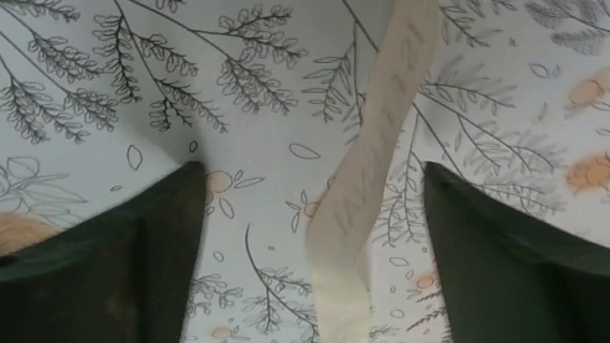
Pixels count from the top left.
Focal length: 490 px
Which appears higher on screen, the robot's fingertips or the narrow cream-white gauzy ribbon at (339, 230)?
the robot's fingertips

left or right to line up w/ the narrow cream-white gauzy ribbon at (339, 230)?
right

